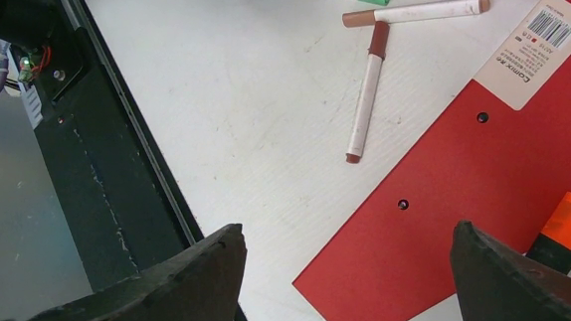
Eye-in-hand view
(1) What forward advance puts the fingertips level with the white marker at (380, 29)?
A. 0.250 meters
B. 0.495 meters
Solution: A
(2) Is the red notebook cover at (488, 169) beyond where the jaws end up after a 0.052 meters advance along their pointing direction?
A. No
B. Yes
Solution: B
(3) I'm aiming for the white marker at (380, 29): left or right from here?
A. right
B. left
Solution: A
(4) Looking at the image, how far left or right of the fingertips is the red notebook cover at (488, 169)?
A. right by 0.099 meters
B. left by 0.099 meters
Solution: A
